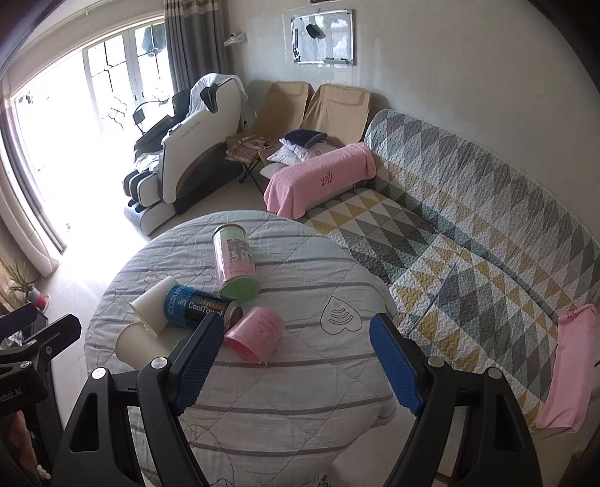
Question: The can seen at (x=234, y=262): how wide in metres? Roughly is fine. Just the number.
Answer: 0.06

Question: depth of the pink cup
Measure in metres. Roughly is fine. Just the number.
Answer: 0.27

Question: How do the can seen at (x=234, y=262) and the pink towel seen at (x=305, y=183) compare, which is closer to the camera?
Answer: can

